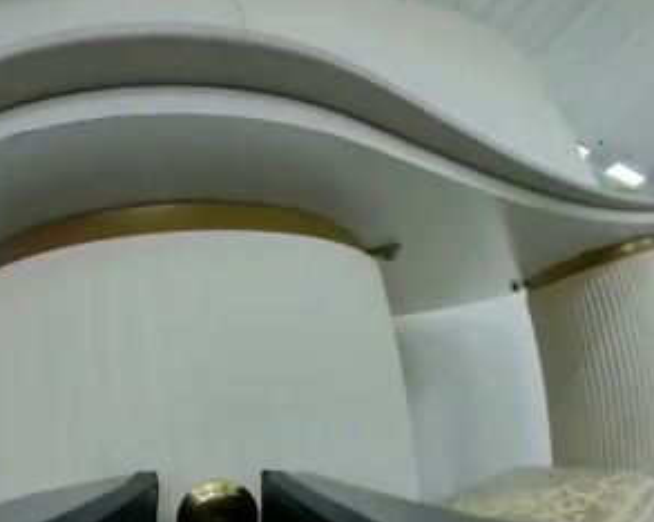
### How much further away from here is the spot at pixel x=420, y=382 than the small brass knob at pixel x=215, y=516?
~698 mm

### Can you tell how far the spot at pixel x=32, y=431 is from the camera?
~88 mm

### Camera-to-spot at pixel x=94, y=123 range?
~101 mm

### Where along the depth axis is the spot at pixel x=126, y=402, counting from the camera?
~103 mm

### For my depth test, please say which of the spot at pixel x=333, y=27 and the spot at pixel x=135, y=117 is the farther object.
The spot at pixel x=333, y=27

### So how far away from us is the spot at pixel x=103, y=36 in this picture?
~90 mm

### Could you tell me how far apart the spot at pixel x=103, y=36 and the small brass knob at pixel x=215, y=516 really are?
~172 mm

